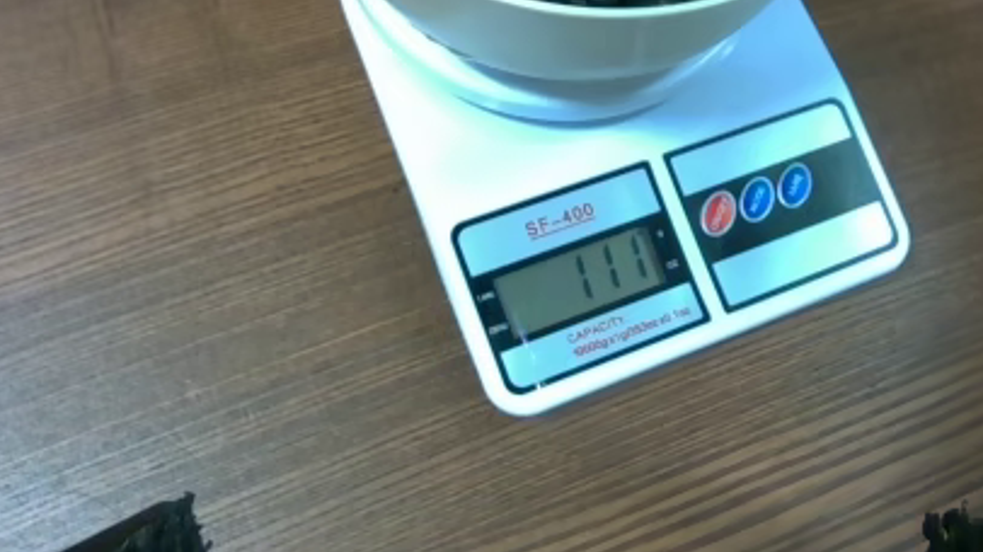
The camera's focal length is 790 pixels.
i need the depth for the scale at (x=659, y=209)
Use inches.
The depth is 10.0 inches.
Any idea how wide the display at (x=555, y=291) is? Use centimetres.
About 2.0 centimetres, judging by the image.
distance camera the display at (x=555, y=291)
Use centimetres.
I'd estimate 24.3 centimetres.
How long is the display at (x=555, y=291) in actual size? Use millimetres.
Best guess, 50 millimetres.
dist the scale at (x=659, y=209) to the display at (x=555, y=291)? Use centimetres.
4.3 centimetres
